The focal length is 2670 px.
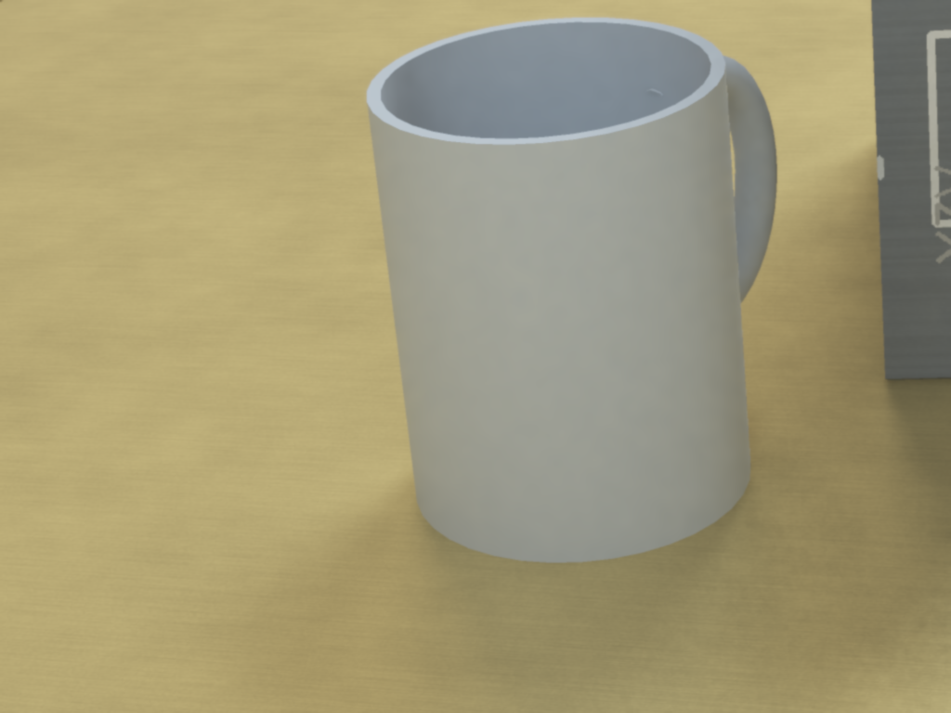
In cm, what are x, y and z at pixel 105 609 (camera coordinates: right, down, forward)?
(-8.0, 5.5, 57.7)

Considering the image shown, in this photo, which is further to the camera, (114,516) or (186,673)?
(114,516)

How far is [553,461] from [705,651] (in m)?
0.055

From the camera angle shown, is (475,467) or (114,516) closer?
(475,467)

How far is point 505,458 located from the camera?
0.567 m

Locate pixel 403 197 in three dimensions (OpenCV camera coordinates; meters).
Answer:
(-0.015, -0.033, 0.556)

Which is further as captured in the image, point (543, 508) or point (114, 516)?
point (114, 516)

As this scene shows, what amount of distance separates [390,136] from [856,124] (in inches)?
10.66

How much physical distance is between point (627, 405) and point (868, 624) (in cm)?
6.8

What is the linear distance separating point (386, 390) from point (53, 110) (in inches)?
10.13

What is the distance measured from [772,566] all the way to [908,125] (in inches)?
4.40

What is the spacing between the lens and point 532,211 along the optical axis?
0.540 m

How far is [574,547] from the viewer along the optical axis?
57.3 centimetres

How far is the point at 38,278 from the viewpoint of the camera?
2.447 feet

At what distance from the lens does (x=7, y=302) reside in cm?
73.3

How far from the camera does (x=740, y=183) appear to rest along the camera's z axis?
0.630m

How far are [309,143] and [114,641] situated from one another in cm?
28.6

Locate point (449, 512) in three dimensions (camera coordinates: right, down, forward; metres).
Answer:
(-0.006, 0.034, 0.586)

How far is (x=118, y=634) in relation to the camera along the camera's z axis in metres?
0.567

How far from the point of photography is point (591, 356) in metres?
0.554

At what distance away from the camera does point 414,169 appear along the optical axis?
0.549 m
